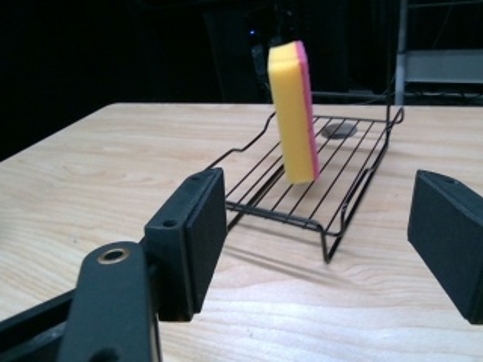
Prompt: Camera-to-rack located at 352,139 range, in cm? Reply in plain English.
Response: The rack located at 352,139 sits about 42.9 centimetres away.

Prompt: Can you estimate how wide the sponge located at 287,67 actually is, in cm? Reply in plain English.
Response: It measures about 2.8 centimetres.

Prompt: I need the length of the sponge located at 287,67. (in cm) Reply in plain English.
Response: Looks like 12.1 centimetres.

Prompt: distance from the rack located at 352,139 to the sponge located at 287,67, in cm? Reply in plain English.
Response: 20.3 centimetres

